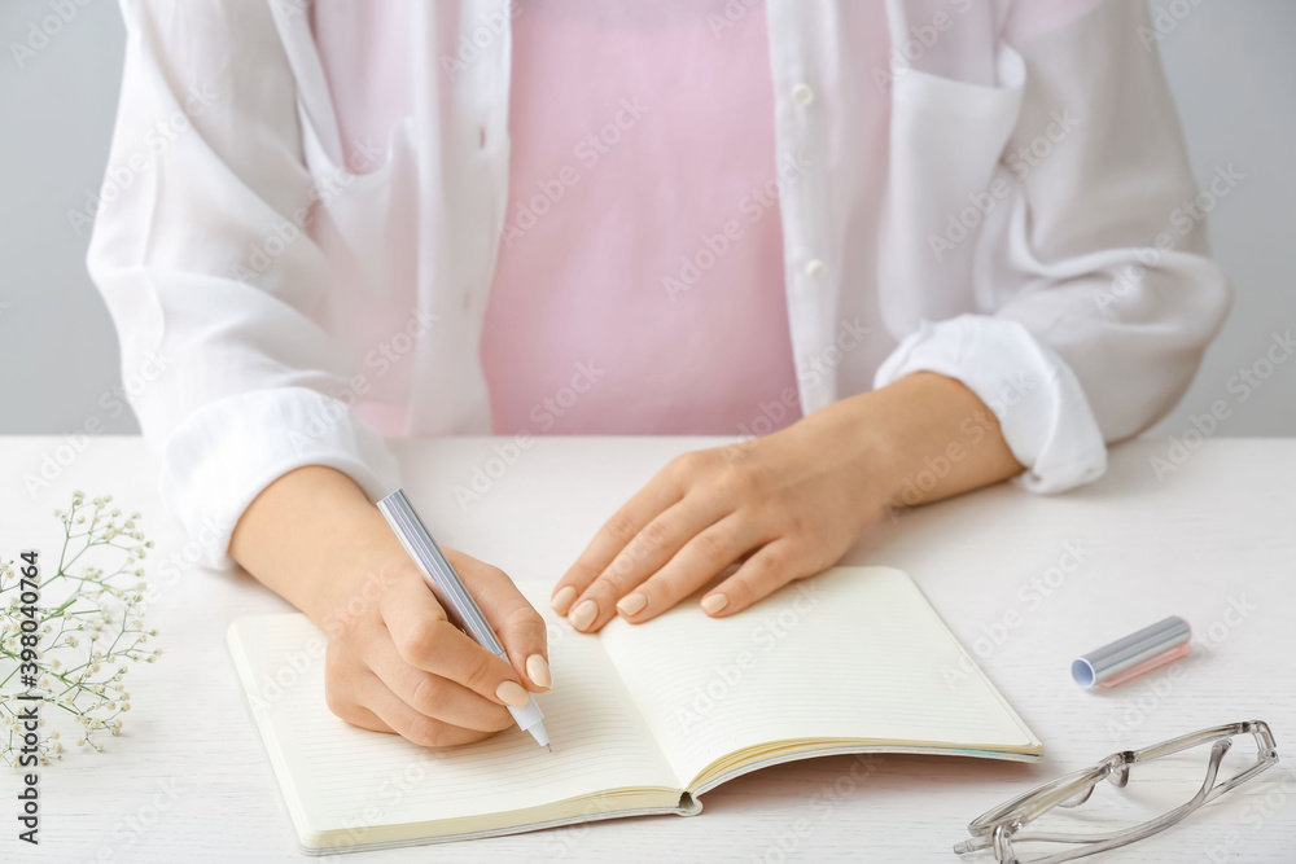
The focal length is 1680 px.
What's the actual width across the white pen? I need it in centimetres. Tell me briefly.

The white pen measures 1.1cm across.

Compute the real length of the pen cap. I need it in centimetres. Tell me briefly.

The longest visible dimension of the pen cap is 5.1cm.

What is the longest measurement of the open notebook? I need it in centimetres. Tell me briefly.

In the real world, the longest dimension of the open notebook is about 26.3cm.

